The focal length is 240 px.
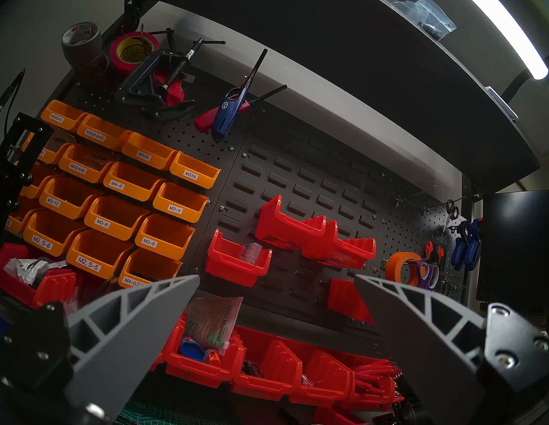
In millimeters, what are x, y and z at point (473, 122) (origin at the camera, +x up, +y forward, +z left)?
(288, 647, -634)

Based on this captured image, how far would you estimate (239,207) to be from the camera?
22.26 inches

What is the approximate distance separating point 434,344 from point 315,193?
0.590m

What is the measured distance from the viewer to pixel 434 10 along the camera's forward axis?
42.8cm

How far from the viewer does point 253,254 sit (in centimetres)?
42.6

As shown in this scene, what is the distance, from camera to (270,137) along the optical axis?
631mm

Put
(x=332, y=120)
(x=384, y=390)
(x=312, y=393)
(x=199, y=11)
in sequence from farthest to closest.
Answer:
(x=332, y=120) > (x=199, y=11) > (x=384, y=390) > (x=312, y=393)

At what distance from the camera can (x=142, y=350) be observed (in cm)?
7.6

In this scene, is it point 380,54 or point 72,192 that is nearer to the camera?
point 72,192

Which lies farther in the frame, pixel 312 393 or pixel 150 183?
pixel 150 183

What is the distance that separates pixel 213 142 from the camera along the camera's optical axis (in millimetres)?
578

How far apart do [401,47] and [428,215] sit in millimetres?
542

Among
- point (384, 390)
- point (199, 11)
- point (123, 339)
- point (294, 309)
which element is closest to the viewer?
point (123, 339)

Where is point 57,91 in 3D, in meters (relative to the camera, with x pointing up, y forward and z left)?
(0.299, 0.465, 0.535)

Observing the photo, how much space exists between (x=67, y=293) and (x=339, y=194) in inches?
25.59

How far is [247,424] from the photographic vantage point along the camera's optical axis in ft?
1.223

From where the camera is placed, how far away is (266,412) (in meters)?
0.437

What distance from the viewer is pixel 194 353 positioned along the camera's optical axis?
341 mm

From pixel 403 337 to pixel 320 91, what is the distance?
3.120 feet

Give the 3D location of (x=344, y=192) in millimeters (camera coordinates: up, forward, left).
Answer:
(57, 675, -205)

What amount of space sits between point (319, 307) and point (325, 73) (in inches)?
27.21

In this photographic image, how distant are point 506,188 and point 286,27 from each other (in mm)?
1137

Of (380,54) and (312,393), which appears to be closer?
(312,393)
